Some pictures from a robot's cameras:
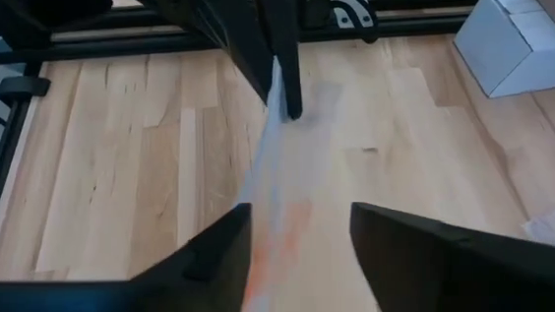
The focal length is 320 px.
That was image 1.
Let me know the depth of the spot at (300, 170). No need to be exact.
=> 35 centimeters.
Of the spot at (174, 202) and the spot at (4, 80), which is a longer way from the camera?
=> The spot at (4, 80).
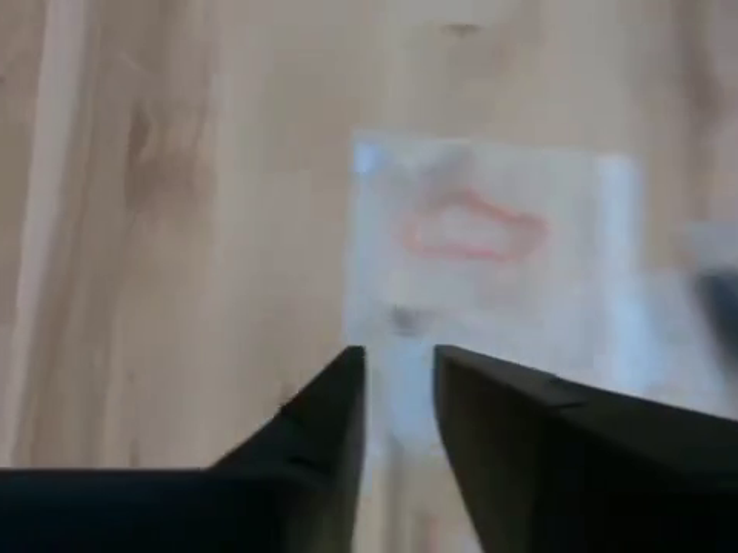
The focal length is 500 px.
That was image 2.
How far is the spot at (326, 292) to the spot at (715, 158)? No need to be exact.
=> 24 centimeters.
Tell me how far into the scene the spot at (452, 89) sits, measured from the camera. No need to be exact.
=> 27 centimeters.
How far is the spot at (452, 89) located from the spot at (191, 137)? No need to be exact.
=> 14 centimeters.
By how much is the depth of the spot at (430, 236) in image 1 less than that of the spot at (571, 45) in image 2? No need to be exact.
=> 22 centimeters.
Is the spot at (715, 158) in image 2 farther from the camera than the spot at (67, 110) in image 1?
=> No.
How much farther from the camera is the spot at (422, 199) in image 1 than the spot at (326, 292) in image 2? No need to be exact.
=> 9 centimeters.
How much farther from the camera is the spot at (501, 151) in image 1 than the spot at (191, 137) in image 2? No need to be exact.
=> 12 centimeters.
